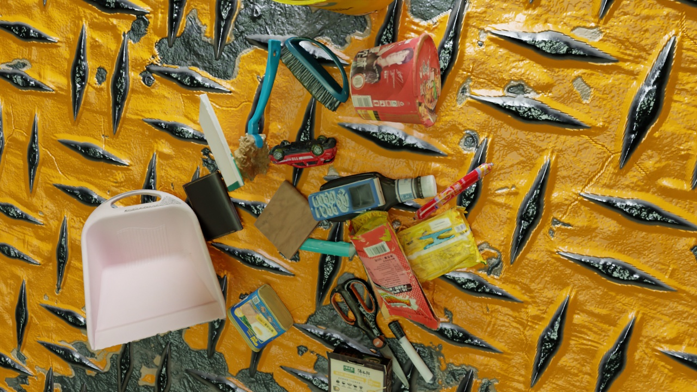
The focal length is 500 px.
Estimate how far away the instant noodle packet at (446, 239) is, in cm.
83.3
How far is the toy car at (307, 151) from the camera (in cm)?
86.7
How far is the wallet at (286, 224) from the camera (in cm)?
91.5
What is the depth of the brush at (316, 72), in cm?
82.9
